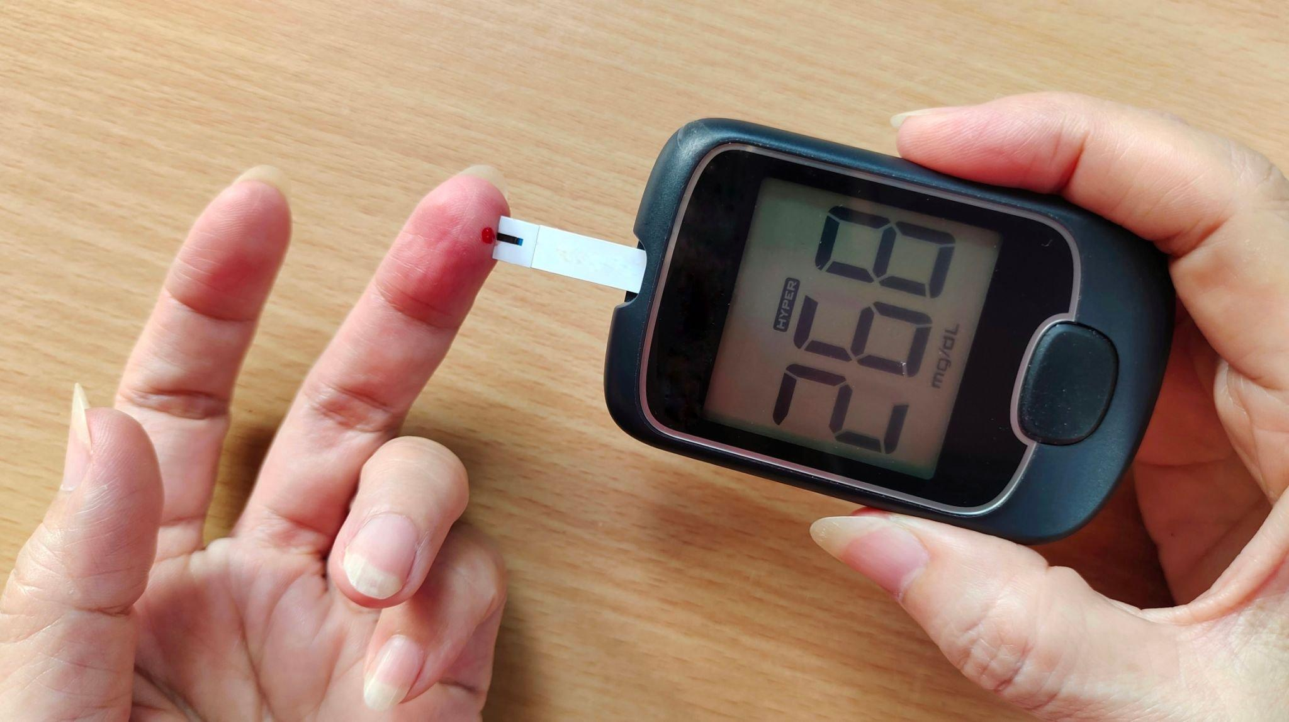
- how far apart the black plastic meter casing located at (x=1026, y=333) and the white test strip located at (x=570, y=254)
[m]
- 0.076m
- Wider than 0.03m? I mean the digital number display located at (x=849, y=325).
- yes
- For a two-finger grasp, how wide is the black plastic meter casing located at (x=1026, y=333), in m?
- 0.055m
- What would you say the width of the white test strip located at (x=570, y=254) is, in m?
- 0.007m
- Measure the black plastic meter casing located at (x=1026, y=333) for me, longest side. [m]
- 0.086m
